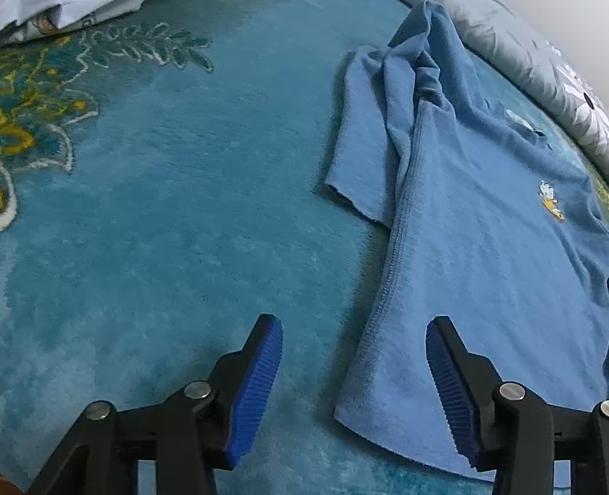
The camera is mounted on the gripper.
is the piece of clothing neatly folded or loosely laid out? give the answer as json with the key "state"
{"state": "loosely laid out"}
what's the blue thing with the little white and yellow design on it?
a blue shirt
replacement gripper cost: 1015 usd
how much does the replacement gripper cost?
the replacement gripper costs 1015 usd.
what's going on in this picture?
a gripper with two black fingers and blue pads is held over a blue shirt lying on a teal floral cloth.
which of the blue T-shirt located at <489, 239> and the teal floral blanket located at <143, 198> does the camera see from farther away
The blue T-shirt lies farther out.
